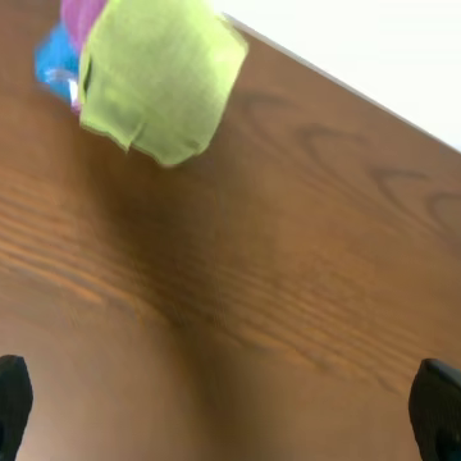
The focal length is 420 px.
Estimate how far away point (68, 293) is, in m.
0.35
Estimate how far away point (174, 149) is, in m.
0.37
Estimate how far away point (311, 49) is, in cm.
52.1
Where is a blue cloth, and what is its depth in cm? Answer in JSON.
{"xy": [55, 55], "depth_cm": 36.8}
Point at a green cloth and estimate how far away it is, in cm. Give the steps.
Location: (164, 51)
Opposite edges: (86, 42), (226, 100)
Size in the image = sqrt((226 - 86)**2 + (100 - 42)**2) = 152 px
Actual size ~ 13.0 cm
Depth = focal length * actual size / size in the image = 420 * 13.0 / 152 = 35.9 cm
